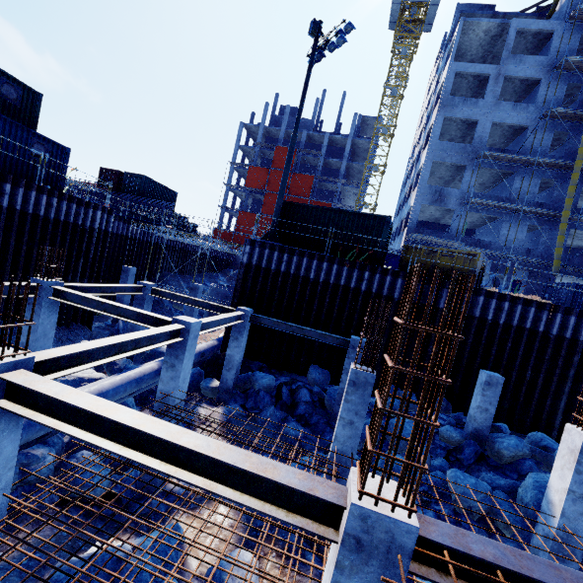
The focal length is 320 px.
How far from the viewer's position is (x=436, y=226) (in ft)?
120

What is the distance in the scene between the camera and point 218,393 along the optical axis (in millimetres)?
13789

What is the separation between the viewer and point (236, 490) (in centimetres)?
338

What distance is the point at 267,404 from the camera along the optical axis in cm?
1340

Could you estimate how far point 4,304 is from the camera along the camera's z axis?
12.9 m

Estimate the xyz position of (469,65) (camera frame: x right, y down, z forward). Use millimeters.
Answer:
(15694, -20044, 28623)

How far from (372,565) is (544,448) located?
12082mm

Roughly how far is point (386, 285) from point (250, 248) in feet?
22.7

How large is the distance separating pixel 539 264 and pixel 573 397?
18.3 metres

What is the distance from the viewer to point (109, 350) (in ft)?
19.9

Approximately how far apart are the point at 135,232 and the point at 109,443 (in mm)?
24957

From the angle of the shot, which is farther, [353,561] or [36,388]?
[36,388]

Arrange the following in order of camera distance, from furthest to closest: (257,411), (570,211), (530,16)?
(530,16) > (570,211) > (257,411)

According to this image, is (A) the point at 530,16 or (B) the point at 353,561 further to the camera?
(A) the point at 530,16

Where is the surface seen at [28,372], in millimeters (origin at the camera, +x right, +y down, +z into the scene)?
(-3497, 1072, 4070)

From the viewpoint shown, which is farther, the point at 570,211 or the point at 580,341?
the point at 570,211

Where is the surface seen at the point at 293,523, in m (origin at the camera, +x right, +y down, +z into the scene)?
(0.01, 2.31, 3.14)

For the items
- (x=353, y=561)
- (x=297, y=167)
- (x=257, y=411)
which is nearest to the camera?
(x=353, y=561)

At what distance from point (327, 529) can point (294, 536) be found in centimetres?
607

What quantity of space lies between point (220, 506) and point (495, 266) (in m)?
29.2

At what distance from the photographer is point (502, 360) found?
13969 mm

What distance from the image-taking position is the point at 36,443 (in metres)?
7.72

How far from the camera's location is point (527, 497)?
9085 mm
